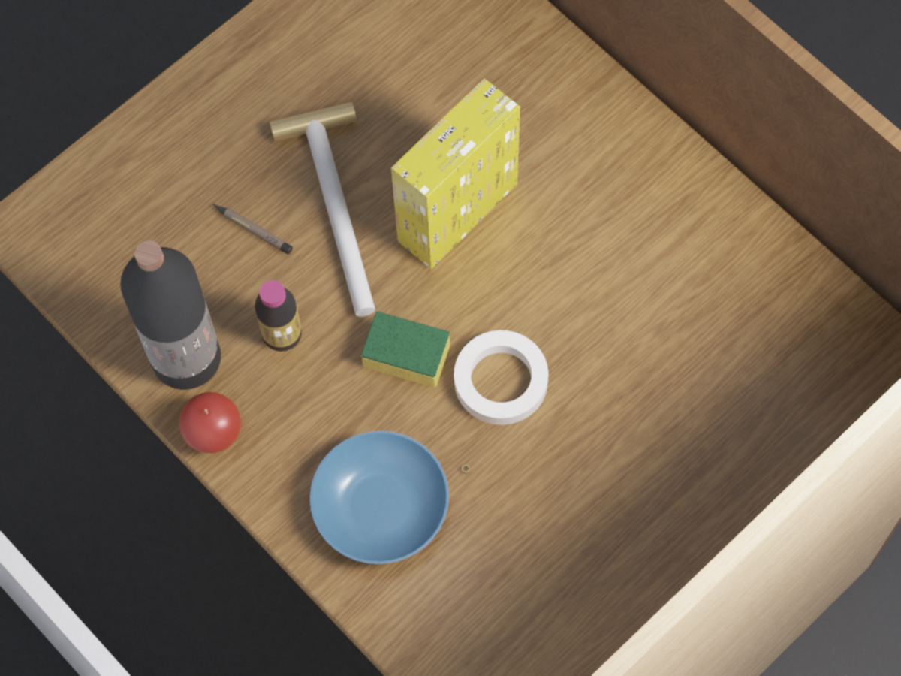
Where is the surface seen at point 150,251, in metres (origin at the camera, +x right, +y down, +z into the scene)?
(-0.333, -0.095, 2.259)

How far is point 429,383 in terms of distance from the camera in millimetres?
2517

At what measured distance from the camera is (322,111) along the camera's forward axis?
2646 millimetres

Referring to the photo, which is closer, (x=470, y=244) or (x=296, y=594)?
(x=470, y=244)

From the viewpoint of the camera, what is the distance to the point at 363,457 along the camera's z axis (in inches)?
97.54

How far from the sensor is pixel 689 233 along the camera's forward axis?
260.0 cm

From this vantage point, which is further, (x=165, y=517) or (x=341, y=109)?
(x=165, y=517)

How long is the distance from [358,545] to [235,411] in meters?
0.221

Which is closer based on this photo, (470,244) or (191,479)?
(470,244)

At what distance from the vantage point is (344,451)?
2.466 m

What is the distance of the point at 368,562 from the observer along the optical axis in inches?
94.61

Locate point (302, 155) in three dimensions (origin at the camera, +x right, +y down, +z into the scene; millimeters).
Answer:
(-192, -237, 2651)

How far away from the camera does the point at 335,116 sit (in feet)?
8.675

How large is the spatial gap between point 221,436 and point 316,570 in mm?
197

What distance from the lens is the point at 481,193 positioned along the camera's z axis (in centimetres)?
254.3

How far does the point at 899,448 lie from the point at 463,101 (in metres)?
0.655

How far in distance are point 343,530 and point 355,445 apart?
0.104 metres

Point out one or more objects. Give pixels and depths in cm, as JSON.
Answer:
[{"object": "bottle", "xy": [170, 316], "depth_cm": 232.0}]
